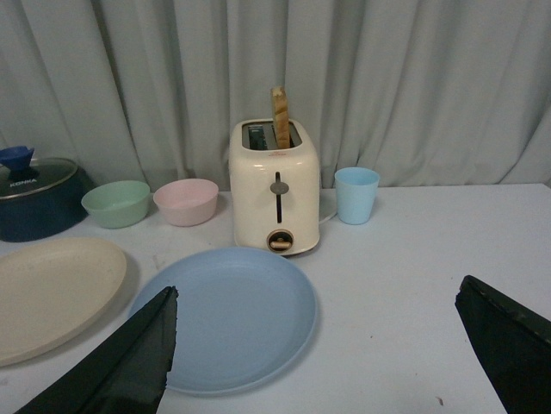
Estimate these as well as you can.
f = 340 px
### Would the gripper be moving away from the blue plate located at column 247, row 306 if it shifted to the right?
Yes.

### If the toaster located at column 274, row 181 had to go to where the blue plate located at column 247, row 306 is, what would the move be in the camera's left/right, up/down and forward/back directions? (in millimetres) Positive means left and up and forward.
(34, -162, -20)

